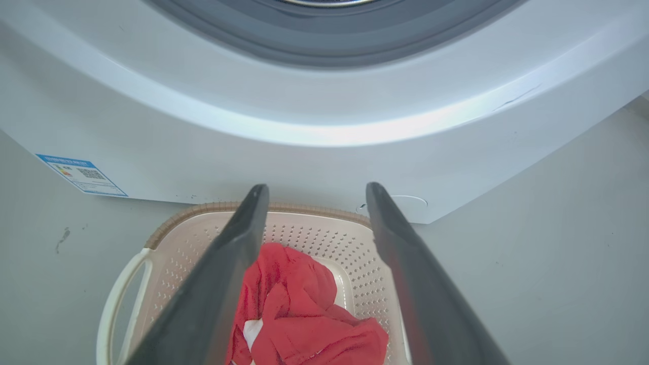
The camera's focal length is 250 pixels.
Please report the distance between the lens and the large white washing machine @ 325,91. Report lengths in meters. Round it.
0.23
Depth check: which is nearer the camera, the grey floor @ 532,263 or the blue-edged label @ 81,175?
blue-edged label
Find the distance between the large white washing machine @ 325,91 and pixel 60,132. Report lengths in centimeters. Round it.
29
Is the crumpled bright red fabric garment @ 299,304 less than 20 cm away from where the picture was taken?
no
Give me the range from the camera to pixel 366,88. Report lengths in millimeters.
228
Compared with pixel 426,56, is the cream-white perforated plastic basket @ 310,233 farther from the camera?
yes
